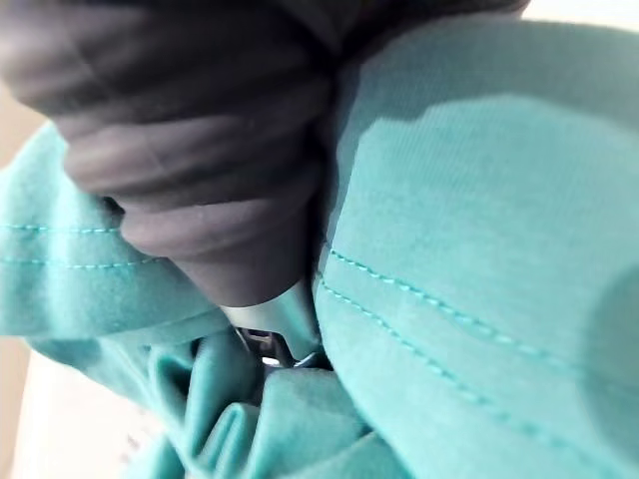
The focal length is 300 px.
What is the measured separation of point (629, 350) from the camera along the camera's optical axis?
0.048 m

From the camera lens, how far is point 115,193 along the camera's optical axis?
6.7cm

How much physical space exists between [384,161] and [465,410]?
5.6 cm

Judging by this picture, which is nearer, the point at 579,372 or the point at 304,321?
the point at 579,372

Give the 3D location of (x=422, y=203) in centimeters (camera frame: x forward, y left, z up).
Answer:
(6.3, -2.3, 1.0)

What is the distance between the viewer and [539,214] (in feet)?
0.176

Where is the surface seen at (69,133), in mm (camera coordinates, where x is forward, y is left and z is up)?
(60, 49, 24)

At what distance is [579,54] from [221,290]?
0.075 metres

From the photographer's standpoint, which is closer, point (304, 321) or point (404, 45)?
point (404, 45)

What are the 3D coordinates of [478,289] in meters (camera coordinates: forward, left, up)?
(0.062, -0.034, -0.008)

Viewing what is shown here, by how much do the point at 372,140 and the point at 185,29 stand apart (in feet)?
0.123

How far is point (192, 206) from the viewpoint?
0.066 meters

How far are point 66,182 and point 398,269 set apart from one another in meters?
0.078

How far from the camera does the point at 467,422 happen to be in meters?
0.066

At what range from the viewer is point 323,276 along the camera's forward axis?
0.227ft

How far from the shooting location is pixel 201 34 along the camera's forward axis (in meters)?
0.045

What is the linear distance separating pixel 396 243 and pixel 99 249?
0.218 ft

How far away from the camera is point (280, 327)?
0.251 ft

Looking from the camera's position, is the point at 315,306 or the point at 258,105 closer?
the point at 258,105

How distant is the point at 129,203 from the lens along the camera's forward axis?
0.069 m
